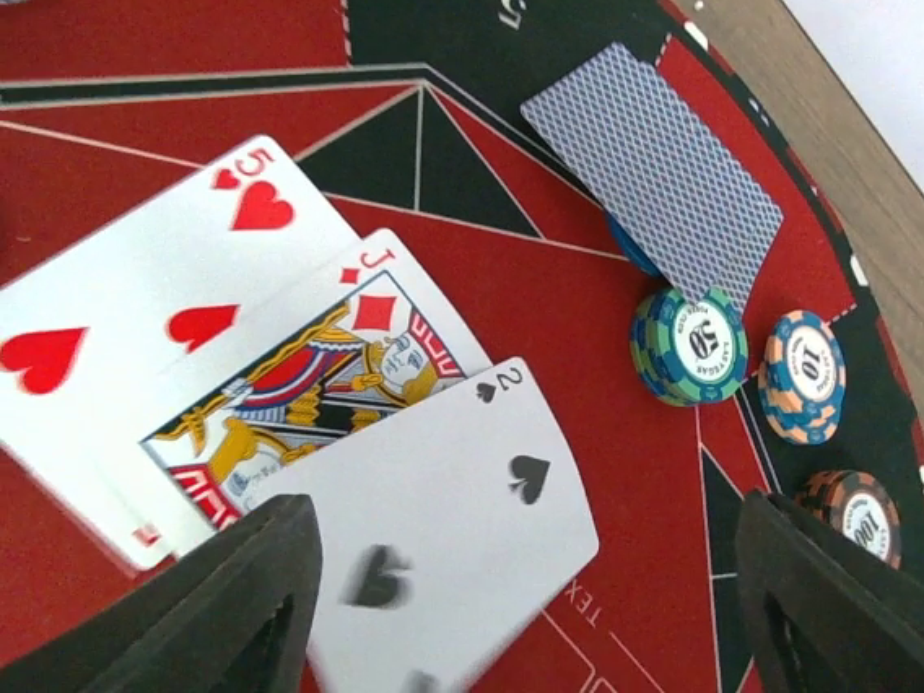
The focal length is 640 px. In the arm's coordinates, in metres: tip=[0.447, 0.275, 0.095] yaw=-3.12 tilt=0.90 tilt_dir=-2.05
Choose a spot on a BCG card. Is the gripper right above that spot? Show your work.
BCG card: at (453, 506)
Where the gripper would land: (381, 523)
Error right in the picture ≈ 0.019 m
Error up in the picture ≈ 0.004 m
Picture right, in the arm's axes = (cos(yaw), sin(yaw)) = (cos(-3.12), sin(-3.12)) = (-1.000, -0.022)
Picture up, in the arm's axes = (-sin(yaw), cos(yaw)) = (0.022, -1.000)
Move = error right · picture right + error up · picture up = 0.019 · (-1.000, -0.022) + 0.004 · (0.022, -1.000) = (-0.019, -0.004) m
New position = tip + move = (0.447, 0.275) + (-0.019, -0.004) = (0.428, 0.271) m
Length of the move = √((-0.019)² + (-0.004)²) = 0.019 m
Lined up (within 0.02 m)? 0.019 < 0.02, so yes
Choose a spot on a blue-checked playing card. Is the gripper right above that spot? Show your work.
Blue-checked playing card: at (615, 122)
Where the gripper would land: (381, 523)
Error right in the picture ≈ 0.072 m
Error up in the picture ≈ 0.130 m
Picture right, in the arm's axes = (cos(yaw), sin(yaw)) = (cos(-3.12), sin(-3.12)) = (-1.000, -0.022)
Picture up, in the arm's axes = (-sin(yaw), cos(yaw)) = (0.022, -1.000)
Move = error right · picture right + error up · picture up = 0.072 · (-1.000, -0.022) + 0.130 · (0.022, -1.000) = (-0.069, -0.132) m
New position = tip + move = (0.447, 0.275) + (-0.069, -0.132) = (0.378, 0.143) m
Length of the move = √((-0.069)² + (-0.132)²) = 0.149 m
Lined up (within 0.02 m)? 0.149 ≥ 0.02, so no
